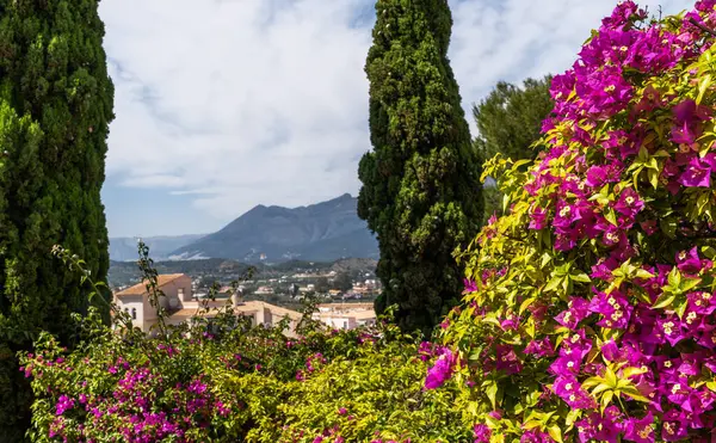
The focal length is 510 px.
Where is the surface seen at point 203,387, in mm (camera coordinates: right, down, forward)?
(-1096, 1176, 3643)

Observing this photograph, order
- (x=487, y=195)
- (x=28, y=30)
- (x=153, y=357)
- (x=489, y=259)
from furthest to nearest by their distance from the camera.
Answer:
1. (x=487, y=195)
2. (x=28, y=30)
3. (x=153, y=357)
4. (x=489, y=259)

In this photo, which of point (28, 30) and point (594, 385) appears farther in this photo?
point (28, 30)

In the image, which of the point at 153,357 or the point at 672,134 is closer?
the point at 672,134

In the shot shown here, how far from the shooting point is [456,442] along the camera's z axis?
7.86 feet

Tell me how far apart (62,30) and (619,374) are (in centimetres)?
541

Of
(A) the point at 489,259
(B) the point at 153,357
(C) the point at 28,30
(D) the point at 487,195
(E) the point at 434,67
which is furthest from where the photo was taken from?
(D) the point at 487,195

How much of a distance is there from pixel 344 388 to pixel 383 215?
282 centimetres

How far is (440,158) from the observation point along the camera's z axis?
5.52m

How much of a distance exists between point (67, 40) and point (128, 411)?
11.3 ft

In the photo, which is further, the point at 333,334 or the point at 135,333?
the point at 333,334

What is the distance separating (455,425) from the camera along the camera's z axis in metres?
2.56

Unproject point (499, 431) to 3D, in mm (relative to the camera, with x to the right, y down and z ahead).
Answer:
(447, 664, 1624)

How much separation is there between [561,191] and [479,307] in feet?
1.73

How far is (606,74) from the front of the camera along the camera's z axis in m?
1.45

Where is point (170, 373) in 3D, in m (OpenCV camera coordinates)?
(-1.41, 1.13, 3.84)

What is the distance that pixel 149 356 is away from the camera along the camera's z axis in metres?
3.90

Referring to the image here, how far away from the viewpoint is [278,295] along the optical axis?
10.6 m

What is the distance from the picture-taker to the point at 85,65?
16.7 feet

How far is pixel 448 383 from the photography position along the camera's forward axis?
8.81ft

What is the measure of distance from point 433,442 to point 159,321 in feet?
9.28

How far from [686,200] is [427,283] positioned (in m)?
4.18

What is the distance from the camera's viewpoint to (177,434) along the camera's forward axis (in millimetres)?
3475
